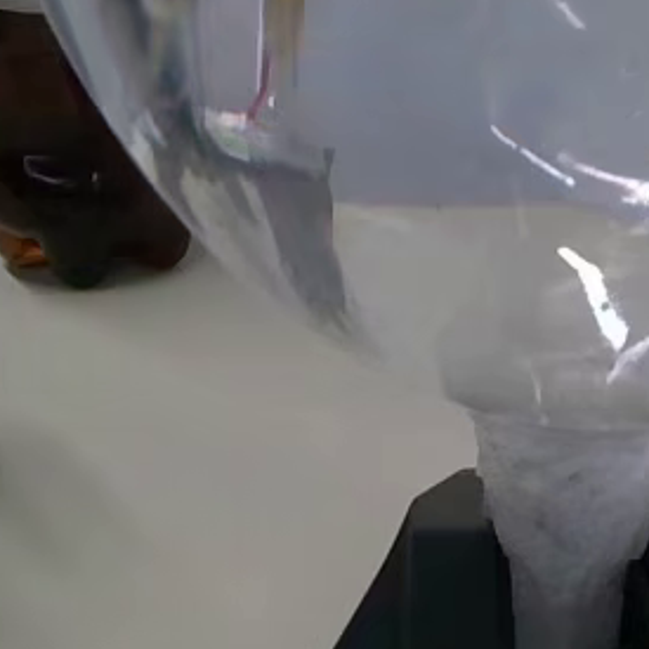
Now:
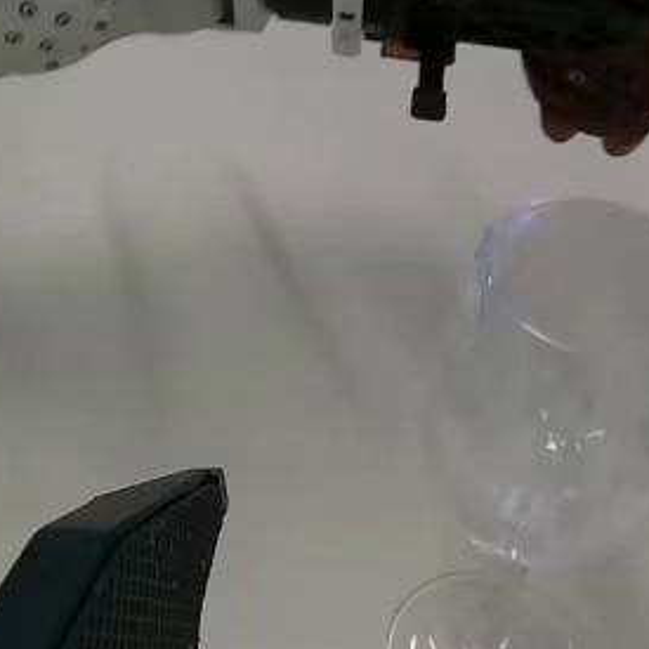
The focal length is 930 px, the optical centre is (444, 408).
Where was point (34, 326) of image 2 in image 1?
out of view
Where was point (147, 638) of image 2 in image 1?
on the gripper
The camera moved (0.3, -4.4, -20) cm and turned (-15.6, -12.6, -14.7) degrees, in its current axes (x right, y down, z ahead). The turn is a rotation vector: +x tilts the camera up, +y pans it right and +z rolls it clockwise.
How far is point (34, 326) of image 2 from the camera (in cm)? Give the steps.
Same point in image 1: out of view, so can't triangulate
Estimated depth ≈ 41.0 cm
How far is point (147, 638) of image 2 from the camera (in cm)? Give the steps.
Same point in image 1: it moves with the camera, so can't triangulate
Estimated depth ≈ 8.0 cm
